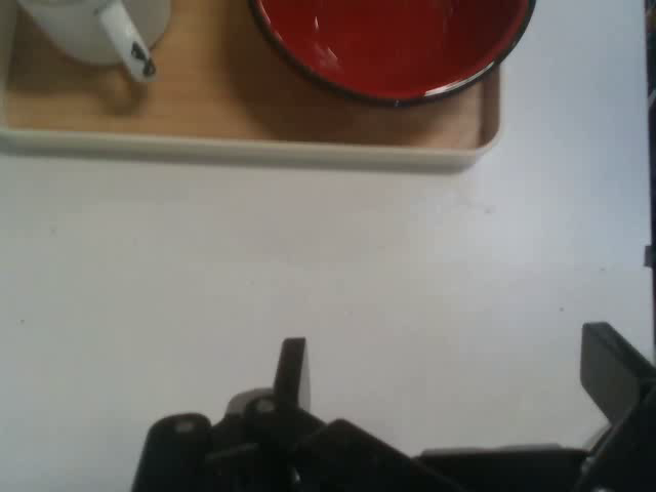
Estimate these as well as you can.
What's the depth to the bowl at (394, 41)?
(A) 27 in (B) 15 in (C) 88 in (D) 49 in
(B) 15 in
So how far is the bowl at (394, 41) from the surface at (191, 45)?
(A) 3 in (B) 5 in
(B) 5 in
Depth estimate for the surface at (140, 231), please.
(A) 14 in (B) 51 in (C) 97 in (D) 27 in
(A) 14 in
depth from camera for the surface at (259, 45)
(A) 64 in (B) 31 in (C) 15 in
(C) 15 in
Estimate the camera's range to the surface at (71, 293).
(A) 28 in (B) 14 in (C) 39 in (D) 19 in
(B) 14 in
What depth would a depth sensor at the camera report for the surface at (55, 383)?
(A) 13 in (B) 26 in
(A) 13 in
